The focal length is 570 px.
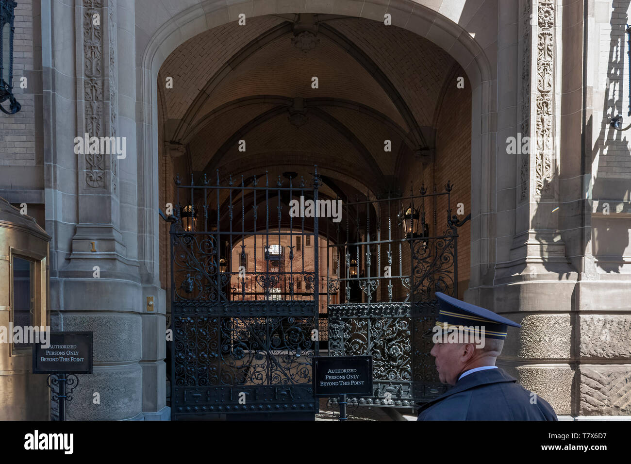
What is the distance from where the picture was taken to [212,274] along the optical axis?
27.8 ft

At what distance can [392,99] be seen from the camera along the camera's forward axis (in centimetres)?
1504

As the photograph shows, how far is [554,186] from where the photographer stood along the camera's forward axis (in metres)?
7.68

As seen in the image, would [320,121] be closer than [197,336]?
No

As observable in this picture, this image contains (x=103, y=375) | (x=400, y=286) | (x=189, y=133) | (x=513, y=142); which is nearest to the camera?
(x=103, y=375)

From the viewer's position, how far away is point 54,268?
6863mm

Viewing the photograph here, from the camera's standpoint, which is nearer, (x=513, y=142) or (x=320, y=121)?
(x=513, y=142)

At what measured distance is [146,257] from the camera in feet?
25.9

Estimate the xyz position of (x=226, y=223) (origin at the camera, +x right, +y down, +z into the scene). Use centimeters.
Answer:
(-445, -40, 2847)

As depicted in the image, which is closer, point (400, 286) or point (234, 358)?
point (234, 358)

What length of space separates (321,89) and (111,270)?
38.9 feet

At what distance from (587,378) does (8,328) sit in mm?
6687

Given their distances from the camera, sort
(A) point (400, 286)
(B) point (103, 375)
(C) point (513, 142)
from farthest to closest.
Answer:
(A) point (400, 286) > (C) point (513, 142) > (B) point (103, 375)

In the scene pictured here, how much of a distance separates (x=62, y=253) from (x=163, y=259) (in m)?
7.65

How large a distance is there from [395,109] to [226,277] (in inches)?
330

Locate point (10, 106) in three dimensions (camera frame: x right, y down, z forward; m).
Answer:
(-3.77, -1.55, 7.01)

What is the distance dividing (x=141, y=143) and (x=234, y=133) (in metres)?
11.5

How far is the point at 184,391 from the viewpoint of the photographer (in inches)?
321

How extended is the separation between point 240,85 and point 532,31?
1007 cm

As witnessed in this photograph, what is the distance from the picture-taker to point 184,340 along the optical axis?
8.31 m

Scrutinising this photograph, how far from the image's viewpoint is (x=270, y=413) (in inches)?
324

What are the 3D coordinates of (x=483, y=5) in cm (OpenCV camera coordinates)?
(255, -344, 859)

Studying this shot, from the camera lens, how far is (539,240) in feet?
24.8
